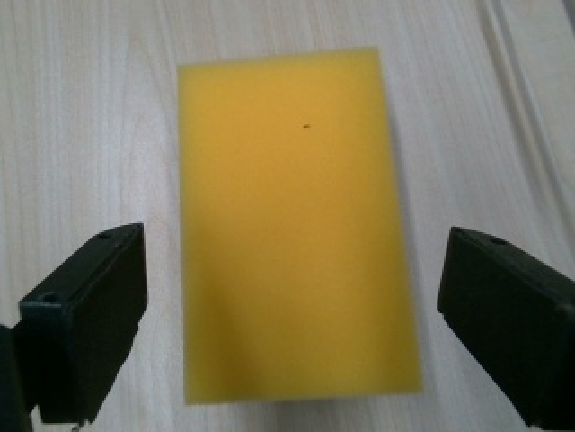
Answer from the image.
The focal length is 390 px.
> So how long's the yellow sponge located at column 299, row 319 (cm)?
10.7 centimetres
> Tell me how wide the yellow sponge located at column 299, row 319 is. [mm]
68 millimetres
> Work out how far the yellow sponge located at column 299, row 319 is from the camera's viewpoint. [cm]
11.6 centimetres
